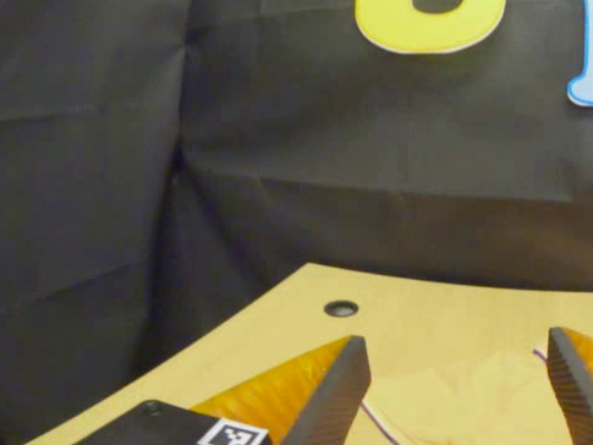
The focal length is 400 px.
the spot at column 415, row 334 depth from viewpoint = 541 mm.
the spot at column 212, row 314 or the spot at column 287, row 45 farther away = The spot at column 212, row 314.
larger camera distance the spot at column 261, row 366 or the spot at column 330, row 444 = The spot at column 261, row 366.
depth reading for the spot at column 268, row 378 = 129 mm.
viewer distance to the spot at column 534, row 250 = 597 mm.
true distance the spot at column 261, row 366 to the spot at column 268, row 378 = 413 mm.
